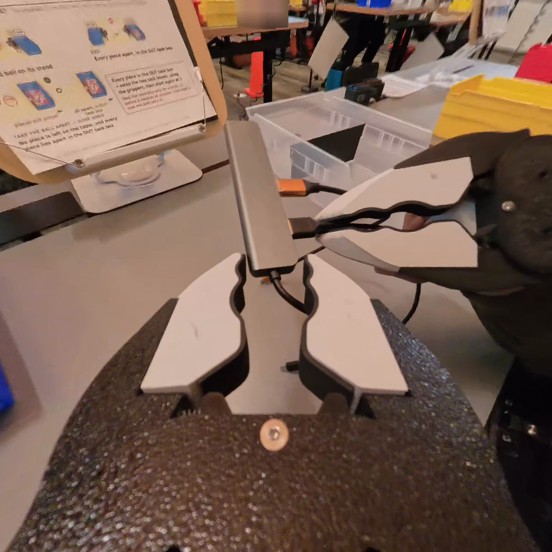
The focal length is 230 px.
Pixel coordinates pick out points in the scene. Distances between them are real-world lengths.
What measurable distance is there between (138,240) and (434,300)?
1.466 feet

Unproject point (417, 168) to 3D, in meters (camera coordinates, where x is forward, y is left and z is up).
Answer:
(0.138, -0.084, 0.064)

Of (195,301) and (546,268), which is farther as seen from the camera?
(546,268)

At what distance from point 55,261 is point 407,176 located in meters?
0.45

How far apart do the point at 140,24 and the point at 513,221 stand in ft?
1.64

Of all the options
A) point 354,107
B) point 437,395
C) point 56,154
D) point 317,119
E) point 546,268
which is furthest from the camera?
point 317,119

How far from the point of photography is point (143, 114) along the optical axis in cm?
34.7

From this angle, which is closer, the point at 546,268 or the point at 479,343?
the point at 546,268

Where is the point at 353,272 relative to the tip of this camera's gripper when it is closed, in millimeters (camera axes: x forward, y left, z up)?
(195, -113, -6)

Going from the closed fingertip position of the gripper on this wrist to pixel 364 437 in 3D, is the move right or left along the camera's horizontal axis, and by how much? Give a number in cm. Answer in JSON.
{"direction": "right", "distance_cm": 1.9}

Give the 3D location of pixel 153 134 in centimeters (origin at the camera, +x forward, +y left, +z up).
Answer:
(35.7, 18.8, 21.9)

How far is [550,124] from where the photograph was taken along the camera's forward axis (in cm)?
45.4

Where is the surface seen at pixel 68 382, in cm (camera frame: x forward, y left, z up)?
(23.9, 21.4, -11.0)

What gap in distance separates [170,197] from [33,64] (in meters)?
0.21

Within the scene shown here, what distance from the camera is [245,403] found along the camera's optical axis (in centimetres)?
23.1

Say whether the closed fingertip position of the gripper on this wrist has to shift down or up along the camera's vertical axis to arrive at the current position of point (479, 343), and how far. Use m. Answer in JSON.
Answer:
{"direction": "down", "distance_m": 0.091}

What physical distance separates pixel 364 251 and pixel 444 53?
4679 millimetres

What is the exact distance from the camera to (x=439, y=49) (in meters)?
2.96

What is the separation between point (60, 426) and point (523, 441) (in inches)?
17.64

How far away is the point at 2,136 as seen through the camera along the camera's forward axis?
26.8 centimetres

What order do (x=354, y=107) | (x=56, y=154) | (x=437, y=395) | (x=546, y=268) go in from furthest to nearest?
1. (x=354, y=107)
2. (x=56, y=154)
3. (x=546, y=268)
4. (x=437, y=395)

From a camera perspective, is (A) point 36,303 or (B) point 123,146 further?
(B) point 123,146

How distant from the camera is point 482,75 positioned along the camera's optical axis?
0.61 m

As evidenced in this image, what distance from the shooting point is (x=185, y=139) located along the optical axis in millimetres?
382

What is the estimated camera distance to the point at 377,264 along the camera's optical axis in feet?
0.47

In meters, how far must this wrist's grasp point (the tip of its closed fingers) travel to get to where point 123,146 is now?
0.34

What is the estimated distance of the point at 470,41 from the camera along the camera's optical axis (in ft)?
2.51
